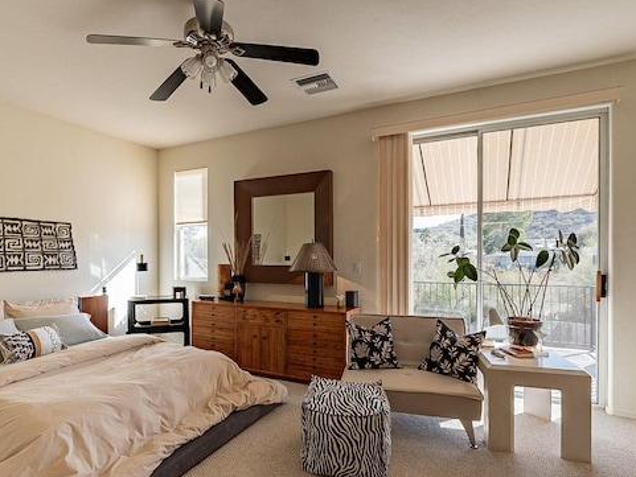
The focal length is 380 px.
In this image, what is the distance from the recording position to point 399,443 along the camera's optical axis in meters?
2.80

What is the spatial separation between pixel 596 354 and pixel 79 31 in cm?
502

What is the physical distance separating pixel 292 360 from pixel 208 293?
1.74 m

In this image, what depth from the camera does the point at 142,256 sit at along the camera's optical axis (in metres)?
5.17

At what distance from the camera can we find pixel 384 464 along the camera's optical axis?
7.64ft

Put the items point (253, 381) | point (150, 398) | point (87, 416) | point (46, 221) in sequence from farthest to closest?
1. point (46, 221)
2. point (253, 381)
3. point (150, 398)
4. point (87, 416)

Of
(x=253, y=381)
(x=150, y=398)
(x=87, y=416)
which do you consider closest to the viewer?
(x=87, y=416)

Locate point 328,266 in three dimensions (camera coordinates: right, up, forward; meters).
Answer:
(0.09, -0.30, 4.02)

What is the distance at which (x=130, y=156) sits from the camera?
5.10 meters

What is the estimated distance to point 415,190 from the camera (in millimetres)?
4294

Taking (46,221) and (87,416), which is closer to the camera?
(87,416)

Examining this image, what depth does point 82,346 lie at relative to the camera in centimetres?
295

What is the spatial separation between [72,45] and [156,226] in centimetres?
308

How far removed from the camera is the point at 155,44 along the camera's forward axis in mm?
2197

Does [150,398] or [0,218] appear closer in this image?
[150,398]

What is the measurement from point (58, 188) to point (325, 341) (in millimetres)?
3469

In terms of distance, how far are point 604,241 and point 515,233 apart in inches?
34.5

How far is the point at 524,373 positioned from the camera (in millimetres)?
2756

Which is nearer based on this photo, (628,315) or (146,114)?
(628,315)

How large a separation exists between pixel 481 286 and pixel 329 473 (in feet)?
8.19

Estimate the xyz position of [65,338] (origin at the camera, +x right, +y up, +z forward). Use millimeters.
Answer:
(-2407, -956, 3373)

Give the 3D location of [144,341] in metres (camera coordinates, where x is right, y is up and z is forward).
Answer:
(-1.58, -0.94, 3.29)

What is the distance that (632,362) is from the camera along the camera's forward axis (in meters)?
3.42
